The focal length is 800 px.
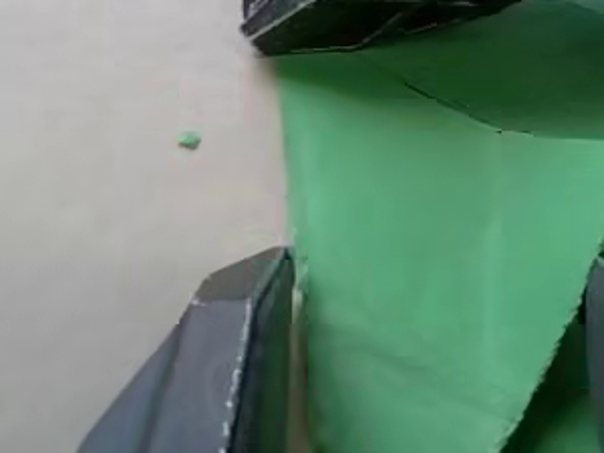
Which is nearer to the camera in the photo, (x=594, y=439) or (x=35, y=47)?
(x=594, y=439)

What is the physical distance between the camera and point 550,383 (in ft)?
0.304

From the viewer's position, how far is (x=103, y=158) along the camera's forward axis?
0.393 feet

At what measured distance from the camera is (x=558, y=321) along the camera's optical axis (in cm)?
9.2

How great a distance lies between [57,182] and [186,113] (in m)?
0.022

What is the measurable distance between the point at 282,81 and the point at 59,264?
45 millimetres

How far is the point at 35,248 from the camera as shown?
0.111 meters

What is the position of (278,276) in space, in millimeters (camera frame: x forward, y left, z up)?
(86, 2, -5)

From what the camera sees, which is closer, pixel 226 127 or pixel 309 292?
pixel 309 292

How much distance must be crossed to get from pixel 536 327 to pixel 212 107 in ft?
0.201

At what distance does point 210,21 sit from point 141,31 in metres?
0.011

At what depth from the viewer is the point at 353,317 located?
0.096 meters

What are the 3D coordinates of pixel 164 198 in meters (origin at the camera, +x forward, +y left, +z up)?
(0.117, 0.020, 0.004)

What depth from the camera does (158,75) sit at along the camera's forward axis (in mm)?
128

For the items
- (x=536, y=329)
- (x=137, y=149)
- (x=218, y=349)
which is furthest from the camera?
(x=137, y=149)

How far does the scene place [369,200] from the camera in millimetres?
106

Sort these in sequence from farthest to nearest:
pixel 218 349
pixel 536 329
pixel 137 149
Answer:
pixel 137 149
pixel 536 329
pixel 218 349

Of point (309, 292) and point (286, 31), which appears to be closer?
point (309, 292)

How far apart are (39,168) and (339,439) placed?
0.199ft

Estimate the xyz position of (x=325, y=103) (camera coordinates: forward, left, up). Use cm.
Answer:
(12.2, -0.4, 1.9)

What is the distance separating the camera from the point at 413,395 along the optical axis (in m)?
0.090

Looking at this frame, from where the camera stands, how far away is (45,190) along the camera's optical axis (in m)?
0.116

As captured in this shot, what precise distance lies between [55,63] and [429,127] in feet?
0.198
